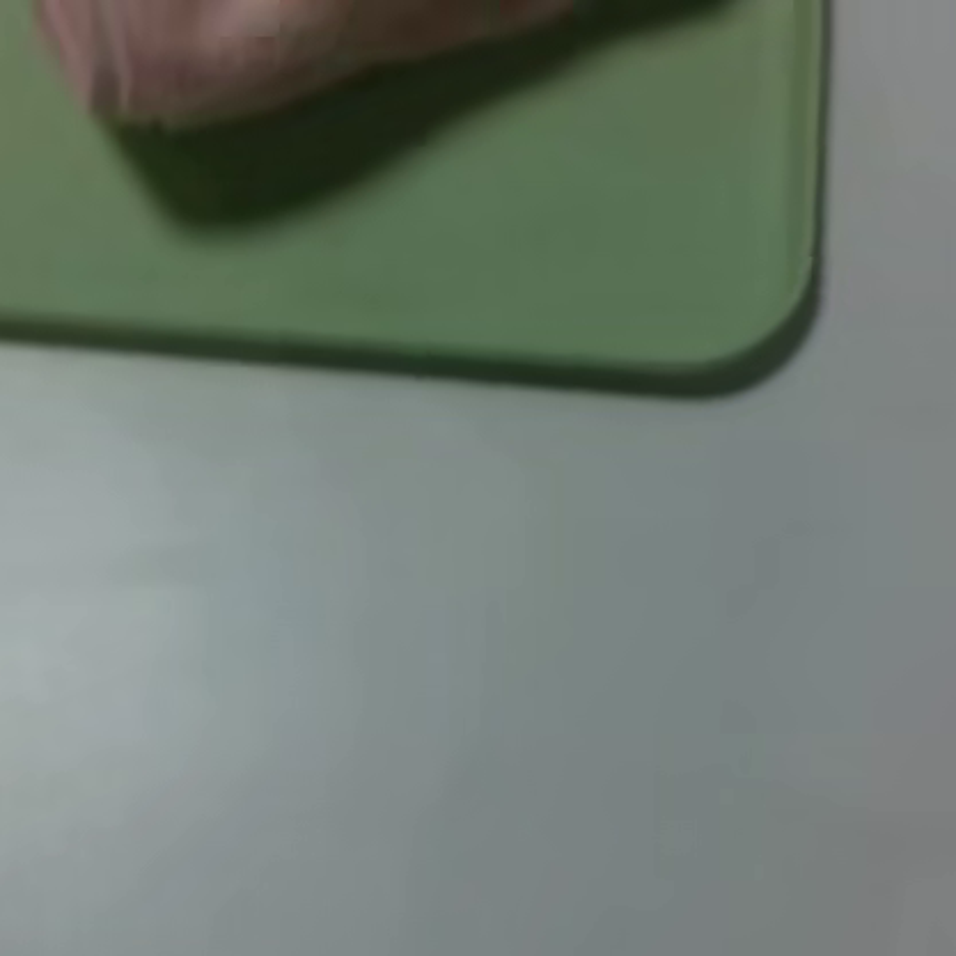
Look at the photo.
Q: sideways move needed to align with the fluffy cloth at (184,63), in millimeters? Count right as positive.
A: -64
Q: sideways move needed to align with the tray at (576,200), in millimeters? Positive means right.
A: 34
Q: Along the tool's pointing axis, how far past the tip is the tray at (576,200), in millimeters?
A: 264
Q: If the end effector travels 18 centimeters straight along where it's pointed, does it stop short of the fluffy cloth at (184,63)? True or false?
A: true
